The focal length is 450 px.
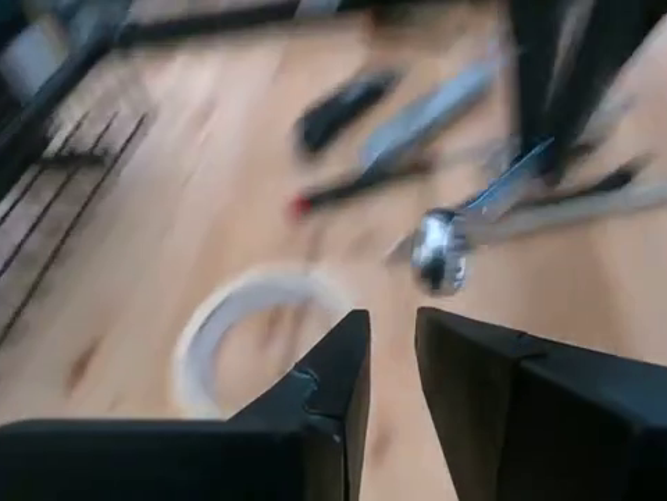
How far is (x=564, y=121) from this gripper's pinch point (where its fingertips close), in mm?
95

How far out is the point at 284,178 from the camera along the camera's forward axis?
35.6 centimetres

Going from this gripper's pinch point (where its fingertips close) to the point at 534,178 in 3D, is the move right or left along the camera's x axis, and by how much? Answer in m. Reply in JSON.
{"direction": "right", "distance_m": 0.051}

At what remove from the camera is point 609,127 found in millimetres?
314

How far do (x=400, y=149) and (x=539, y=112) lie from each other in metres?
0.190

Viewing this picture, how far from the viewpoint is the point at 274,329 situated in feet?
0.876

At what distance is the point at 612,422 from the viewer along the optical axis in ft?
0.133

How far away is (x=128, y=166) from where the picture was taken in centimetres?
41.6

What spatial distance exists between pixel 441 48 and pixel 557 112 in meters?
0.327

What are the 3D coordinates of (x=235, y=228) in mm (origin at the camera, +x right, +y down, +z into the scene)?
(-70, -16, 331)

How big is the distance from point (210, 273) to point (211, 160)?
0.129 m

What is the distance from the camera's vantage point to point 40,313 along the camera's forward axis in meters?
0.319

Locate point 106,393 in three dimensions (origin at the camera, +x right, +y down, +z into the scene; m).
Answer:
(-0.130, 0.082, 0.264)

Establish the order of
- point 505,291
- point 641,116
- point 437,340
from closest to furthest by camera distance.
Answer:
point 437,340 < point 505,291 < point 641,116

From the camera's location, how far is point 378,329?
0.252 metres

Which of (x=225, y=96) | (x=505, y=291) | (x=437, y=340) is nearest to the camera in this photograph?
(x=437, y=340)

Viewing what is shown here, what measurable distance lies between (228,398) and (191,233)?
14.1cm

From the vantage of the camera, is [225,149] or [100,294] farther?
[225,149]

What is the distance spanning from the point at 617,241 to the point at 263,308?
0.703 ft

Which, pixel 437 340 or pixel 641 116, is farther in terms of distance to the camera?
pixel 641 116

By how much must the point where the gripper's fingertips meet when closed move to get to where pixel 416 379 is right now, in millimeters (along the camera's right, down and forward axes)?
(26, 46, 119)

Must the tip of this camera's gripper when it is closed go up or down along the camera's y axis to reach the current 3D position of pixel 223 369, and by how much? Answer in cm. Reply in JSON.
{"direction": "down", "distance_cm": 4.7}

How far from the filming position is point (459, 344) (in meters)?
0.082

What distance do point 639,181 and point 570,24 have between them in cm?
18.1

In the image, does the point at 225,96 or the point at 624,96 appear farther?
the point at 225,96

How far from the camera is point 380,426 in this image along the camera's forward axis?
8.52 inches

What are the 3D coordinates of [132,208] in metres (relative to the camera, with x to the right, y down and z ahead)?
(-0.163, -0.035, 0.376)
